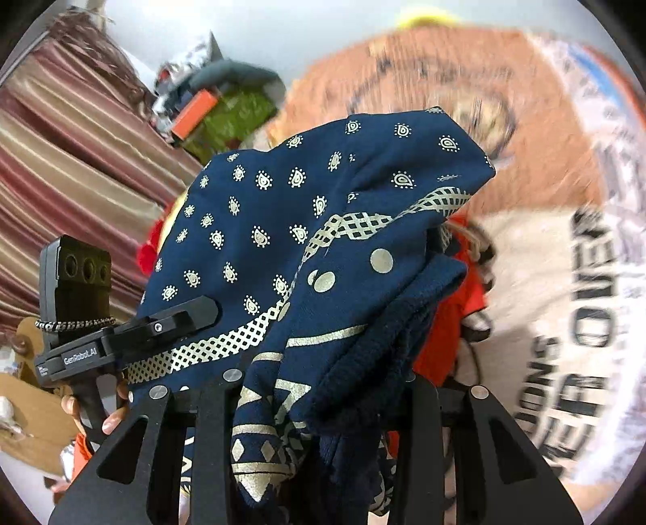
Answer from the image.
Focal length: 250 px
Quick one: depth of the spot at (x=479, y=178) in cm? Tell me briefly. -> Depth: 8.8 cm.
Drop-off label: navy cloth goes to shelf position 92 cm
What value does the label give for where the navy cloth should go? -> 92 cm
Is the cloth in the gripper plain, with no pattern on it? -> No, the navy cloth has a pale pattern of small motifs and decorative bands.
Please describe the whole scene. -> A black gripper is holding a bunched navy cloth with pale patterns. Behind it is a light-coloured fabric printed with large dark letters and a picture, with some red and orange material nearby. Striped, shiny fabric hangs at the upper left, and part of a person's hand shows at the lower left.
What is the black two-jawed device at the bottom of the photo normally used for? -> It is used for gripping and picking up objects.
